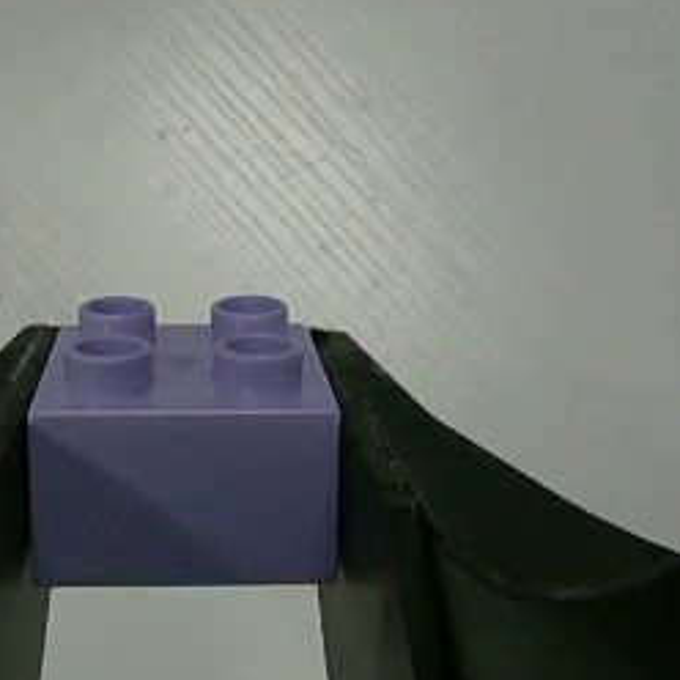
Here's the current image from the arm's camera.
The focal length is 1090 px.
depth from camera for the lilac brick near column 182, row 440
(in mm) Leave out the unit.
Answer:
107
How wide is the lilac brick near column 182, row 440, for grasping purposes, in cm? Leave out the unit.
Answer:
3.1
